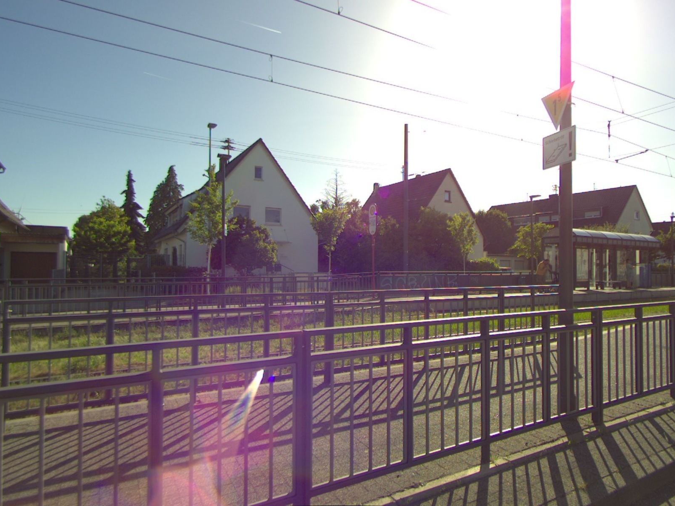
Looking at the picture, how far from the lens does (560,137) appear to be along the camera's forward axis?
12.0 ft

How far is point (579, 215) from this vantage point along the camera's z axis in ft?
183

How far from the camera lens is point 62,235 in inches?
1009

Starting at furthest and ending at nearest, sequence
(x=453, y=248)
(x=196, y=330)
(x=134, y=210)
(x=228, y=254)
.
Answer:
(x=134, y=210), (x=453, y=248), (x=228, y=254), (x=196, y=330)

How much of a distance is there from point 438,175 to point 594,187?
113 ft

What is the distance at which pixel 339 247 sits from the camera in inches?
1336

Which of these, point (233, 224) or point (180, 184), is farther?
point (180, 184)

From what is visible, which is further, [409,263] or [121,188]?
[121,188]

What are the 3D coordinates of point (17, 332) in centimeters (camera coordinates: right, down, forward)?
(-632, 151, 827)

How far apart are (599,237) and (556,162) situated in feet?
67.9

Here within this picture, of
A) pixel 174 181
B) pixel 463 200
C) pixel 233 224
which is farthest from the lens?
pixel 174 181

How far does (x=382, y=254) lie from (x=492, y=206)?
3991 centimetres

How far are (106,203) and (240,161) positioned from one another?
107ft

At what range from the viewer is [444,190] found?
124ft

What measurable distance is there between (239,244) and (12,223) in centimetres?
1797

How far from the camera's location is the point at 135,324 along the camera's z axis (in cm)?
943

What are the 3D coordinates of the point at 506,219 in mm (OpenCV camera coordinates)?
(25143, -4811, 61353)

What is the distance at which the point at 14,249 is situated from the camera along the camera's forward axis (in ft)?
86.2

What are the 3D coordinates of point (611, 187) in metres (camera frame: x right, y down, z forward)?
(37.44, -8.64, 56.20)

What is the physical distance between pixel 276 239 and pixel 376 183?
2030 cm

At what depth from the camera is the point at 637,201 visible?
184ft

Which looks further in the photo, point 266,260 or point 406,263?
point 406,263

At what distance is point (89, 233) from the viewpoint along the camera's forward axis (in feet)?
106
